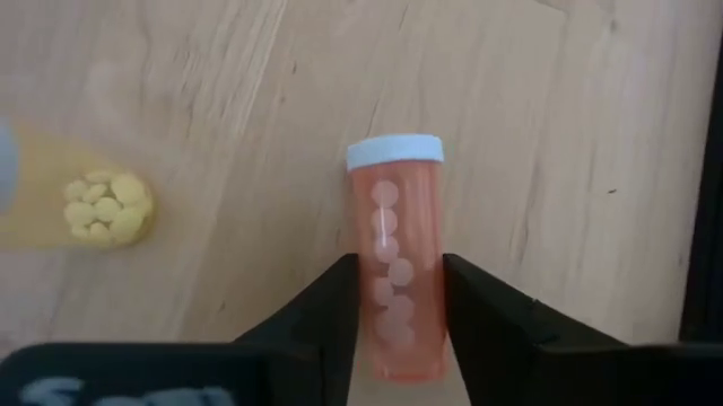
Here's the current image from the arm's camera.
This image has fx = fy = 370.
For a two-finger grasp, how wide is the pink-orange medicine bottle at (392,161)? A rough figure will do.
about 2 centimetres
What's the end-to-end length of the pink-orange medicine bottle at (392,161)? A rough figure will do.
about 7 centimetres
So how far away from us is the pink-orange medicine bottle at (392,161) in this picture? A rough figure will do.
about 10 centimetres
